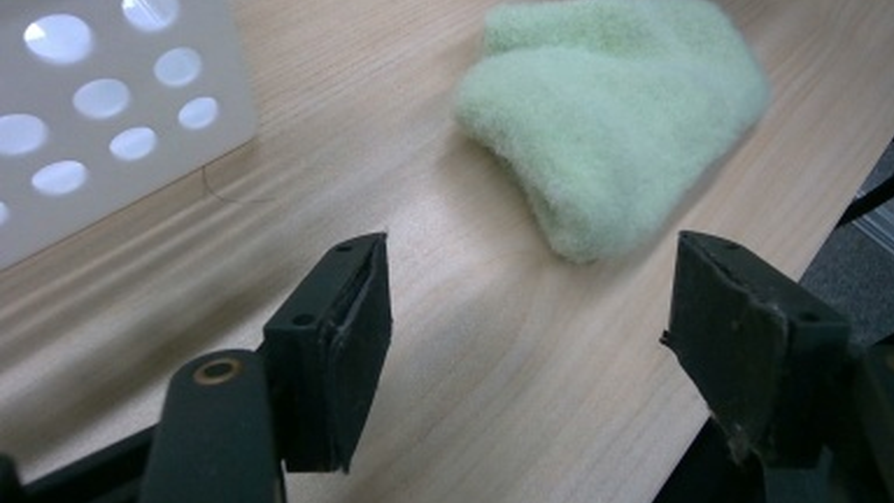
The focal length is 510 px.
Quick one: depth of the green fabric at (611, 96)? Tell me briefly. I'd estimate 15.2 centimetres.
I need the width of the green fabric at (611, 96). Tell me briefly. About 7.6 centimetres across.
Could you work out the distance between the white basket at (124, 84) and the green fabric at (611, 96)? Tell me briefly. Roughly 12.1 centimetres in a straight line.
